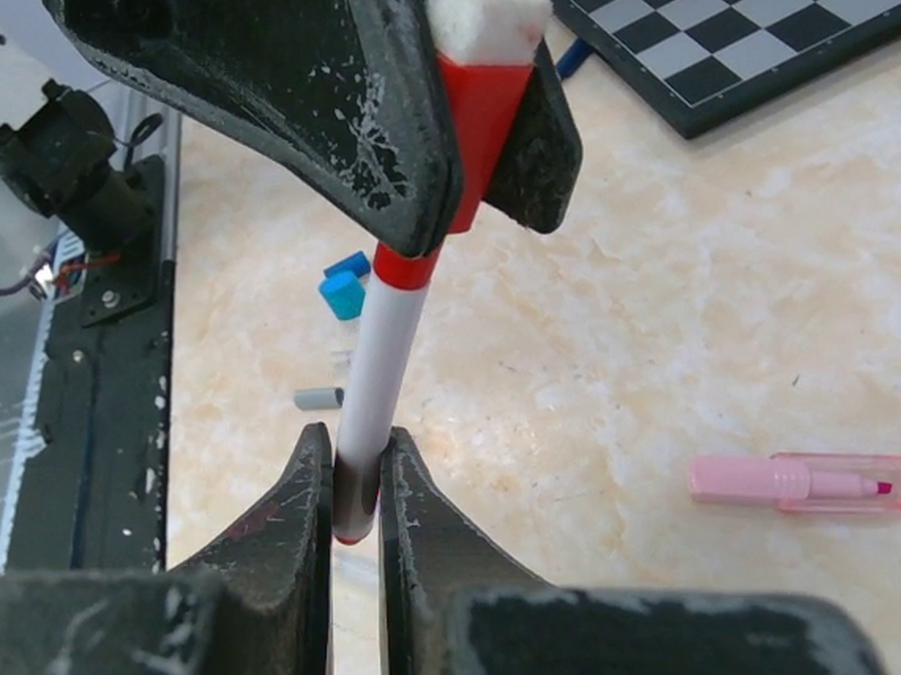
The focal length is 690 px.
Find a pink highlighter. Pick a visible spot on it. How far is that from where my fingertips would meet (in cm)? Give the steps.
Where the fingertips would meet: pixel (362, 444), depth ~ 14.9 cm
Pink highlighter: pixel (805, 483), depth ~ 29.6 cm
Ahead = object depth - fingertip depth = 29.6 - 14.9 = 14.7 cm
Right of the fingertips ~ 19.0 cm
Down from the fingertips ~ 3.8 cm
Straight-line distance = sqrt(ahead**2 + right**2 + down**2) = sqrt(14.7**2 + 19.0**2 + 3.8**2) = 24.3 cm
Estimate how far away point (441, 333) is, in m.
0.429
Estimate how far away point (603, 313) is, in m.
0.394
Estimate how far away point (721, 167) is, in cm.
41.9
